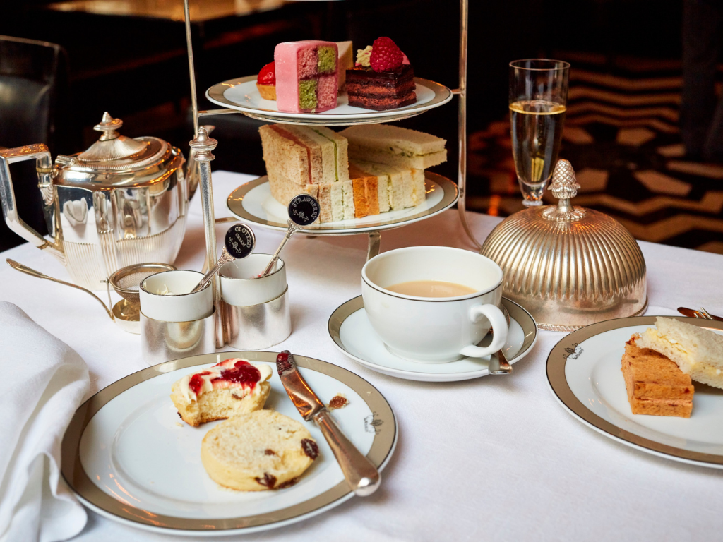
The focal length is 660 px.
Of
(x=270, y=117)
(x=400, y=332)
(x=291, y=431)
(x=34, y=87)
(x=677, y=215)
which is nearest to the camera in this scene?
(x=291, y=431)

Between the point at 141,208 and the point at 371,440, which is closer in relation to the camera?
the point at 371,440

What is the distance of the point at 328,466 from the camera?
0.52 m

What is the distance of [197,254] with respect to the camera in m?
0.99

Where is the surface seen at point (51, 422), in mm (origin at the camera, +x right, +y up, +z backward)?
(-248, -121, -532)

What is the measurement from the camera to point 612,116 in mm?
4066

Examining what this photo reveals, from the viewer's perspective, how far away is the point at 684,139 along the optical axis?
3.32 m

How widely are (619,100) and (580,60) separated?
1080 mm

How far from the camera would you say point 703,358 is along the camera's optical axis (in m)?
0.58

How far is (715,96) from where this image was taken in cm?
317

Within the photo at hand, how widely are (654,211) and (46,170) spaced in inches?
97.3

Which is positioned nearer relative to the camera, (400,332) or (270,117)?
(400,332)

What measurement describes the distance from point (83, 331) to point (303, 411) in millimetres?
339

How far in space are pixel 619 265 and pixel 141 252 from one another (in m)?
0.59

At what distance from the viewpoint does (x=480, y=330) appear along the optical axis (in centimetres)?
64

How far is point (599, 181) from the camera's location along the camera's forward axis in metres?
3.04

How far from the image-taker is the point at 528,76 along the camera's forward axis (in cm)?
83

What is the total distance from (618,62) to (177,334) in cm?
537

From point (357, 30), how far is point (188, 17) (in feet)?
3.36

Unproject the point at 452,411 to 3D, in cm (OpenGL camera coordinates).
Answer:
(8, -13, -62)

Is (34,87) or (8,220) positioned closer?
(8,220)

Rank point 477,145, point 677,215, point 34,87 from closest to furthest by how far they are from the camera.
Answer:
point 34,87 → point 677,215 → point 477,145

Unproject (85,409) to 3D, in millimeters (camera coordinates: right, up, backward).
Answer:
(-241, -121, -581)
